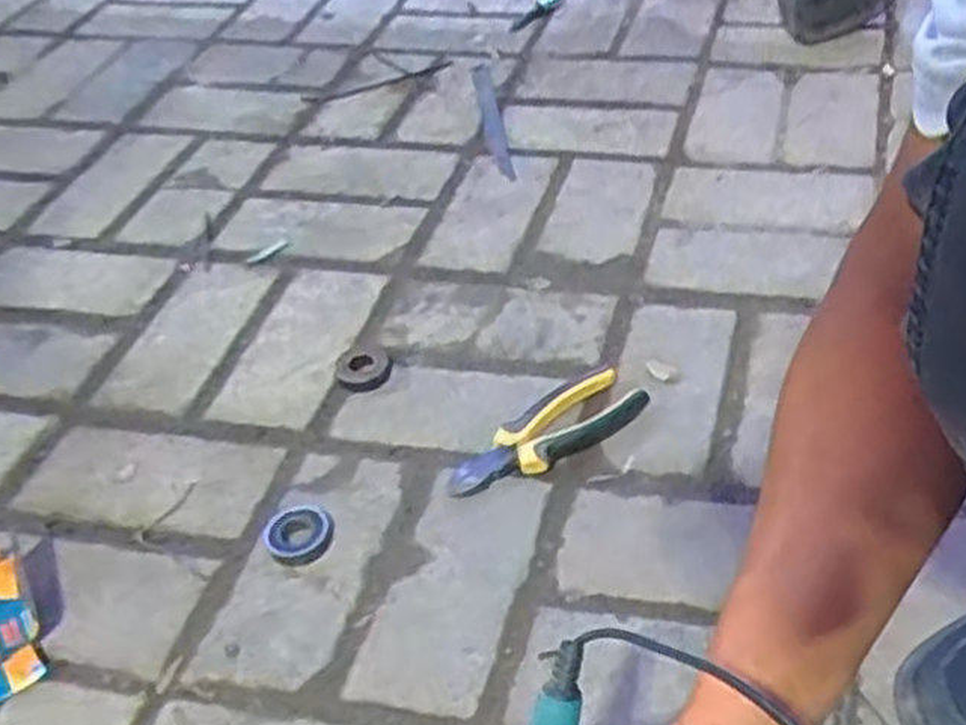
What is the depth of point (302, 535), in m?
0.656
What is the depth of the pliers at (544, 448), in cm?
71.7
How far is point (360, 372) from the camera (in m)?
0.779
